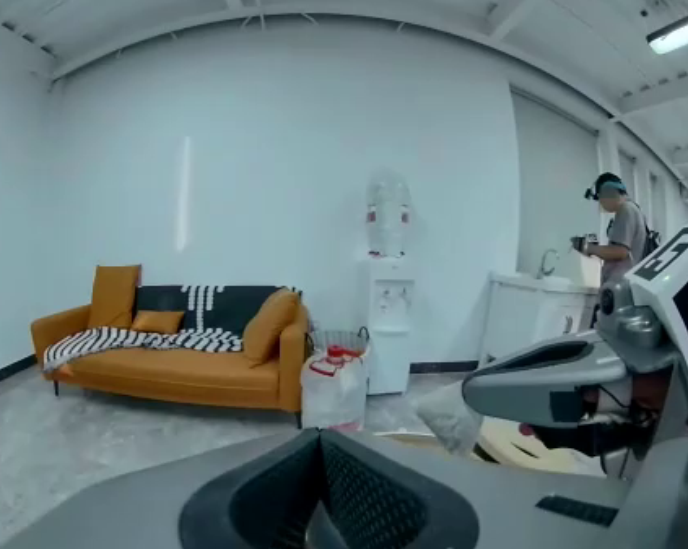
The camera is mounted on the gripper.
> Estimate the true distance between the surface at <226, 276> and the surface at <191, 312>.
1.2 ft.
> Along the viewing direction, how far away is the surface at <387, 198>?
4.8 ft.
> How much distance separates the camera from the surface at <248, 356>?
3.5 ft.
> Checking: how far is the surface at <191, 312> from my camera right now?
4.8 ft.
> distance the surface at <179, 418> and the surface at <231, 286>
3.0 ft.
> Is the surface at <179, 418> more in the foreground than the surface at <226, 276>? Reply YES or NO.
YES.
